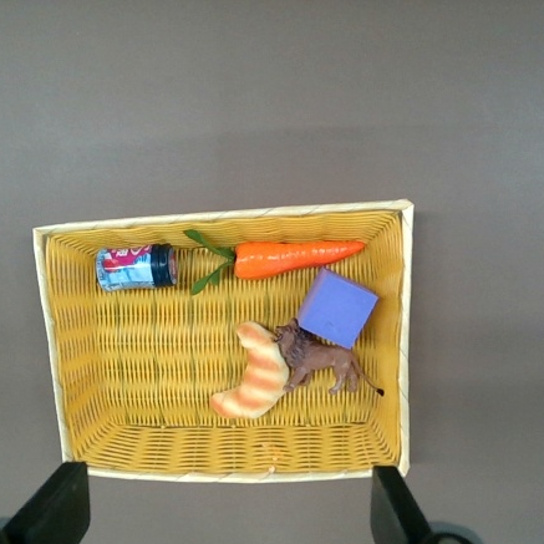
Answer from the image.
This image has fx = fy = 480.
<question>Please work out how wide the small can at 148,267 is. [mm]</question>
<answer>43mm, roughly.</answer>
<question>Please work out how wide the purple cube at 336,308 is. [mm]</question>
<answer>65mm, roughly.</answer>
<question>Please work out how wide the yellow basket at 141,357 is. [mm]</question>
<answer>383mm, roughly.</answer>
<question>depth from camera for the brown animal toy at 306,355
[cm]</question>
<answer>The brown animal toy at 306,355 sits about 53.3cm away.</answer>
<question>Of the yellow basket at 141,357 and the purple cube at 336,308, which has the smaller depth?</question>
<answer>Closer: the purple cube</answer>
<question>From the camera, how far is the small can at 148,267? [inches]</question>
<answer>Around 20.1in.</answer>
